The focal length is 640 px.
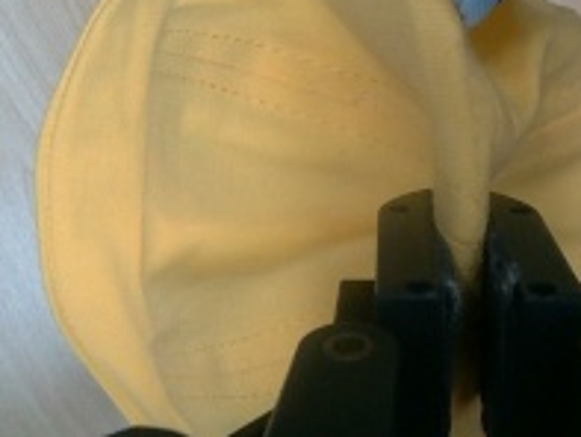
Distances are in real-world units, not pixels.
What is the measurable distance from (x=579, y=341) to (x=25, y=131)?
0.279 m

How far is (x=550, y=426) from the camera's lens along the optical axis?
7.8 cm

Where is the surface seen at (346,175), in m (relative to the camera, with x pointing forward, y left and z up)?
(0.136, -0.012, 0.009)

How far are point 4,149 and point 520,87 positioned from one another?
0.808ft

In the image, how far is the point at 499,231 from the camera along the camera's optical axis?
9.2cm

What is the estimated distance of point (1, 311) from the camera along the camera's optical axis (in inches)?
12.07

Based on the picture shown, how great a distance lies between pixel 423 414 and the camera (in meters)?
0.080

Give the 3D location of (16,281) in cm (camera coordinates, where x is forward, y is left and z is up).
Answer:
(30.6, 12.0, -2.8)

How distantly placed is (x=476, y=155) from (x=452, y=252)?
0.049 feet

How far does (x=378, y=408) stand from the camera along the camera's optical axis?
6.2 cm

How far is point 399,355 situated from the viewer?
0.072 meters

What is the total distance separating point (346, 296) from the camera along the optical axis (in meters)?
0.091

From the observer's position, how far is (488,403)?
84mm

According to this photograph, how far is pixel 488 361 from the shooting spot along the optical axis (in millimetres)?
86

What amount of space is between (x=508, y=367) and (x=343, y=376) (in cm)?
2.3

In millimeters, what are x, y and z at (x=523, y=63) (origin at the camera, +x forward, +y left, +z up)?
(124, -47, 31)
